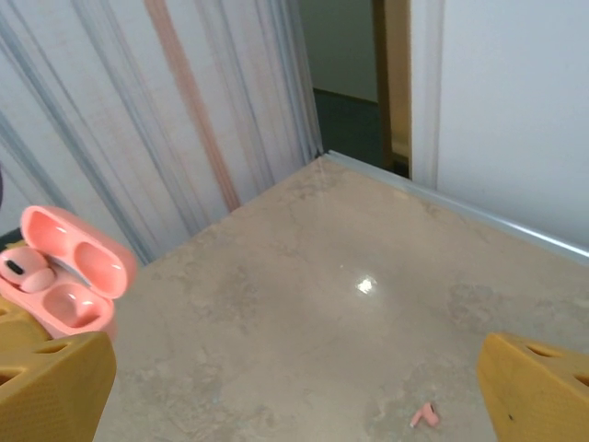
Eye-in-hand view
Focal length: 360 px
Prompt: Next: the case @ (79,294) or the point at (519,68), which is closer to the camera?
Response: the case @ (79,294)

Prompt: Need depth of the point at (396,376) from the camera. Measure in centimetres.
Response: 44.2 centimetres

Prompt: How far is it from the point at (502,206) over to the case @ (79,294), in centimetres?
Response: 72.2 centimetres

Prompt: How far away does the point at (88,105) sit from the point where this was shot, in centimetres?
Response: 60.5 centimetres

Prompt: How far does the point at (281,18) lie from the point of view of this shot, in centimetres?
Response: 73.5 centimetres

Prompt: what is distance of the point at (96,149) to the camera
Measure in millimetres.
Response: 638 millimetres

